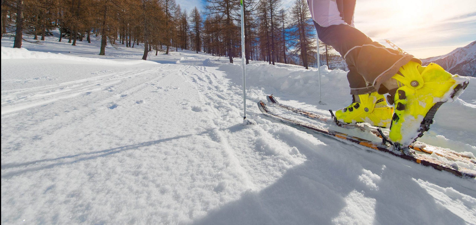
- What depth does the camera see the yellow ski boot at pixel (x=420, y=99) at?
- About 723 mm
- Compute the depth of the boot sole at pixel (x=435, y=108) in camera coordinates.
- About 712 mm
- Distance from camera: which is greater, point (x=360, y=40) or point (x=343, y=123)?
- Point (x=343, y=123)
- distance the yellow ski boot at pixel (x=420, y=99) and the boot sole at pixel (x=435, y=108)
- About 54 mm
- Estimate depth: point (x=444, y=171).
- About 684 mm
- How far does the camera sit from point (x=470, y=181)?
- About 654 mm
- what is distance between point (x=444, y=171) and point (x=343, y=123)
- About 402 mm
